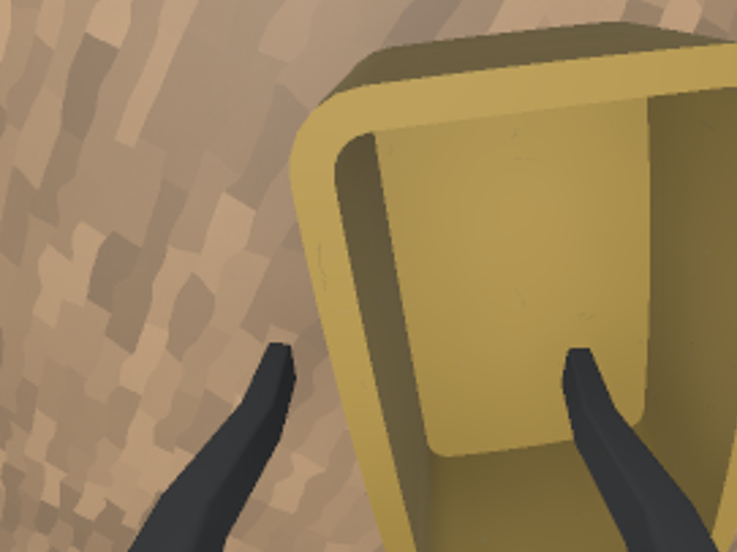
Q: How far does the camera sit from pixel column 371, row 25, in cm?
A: 12.2 cm
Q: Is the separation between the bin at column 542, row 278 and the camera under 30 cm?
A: yes
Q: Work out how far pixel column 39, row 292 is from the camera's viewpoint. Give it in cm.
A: 16.5 cm
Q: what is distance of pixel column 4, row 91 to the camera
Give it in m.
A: 0.138 m
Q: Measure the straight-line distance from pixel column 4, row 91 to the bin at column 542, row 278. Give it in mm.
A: 151 mm
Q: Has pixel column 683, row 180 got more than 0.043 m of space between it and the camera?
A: yes
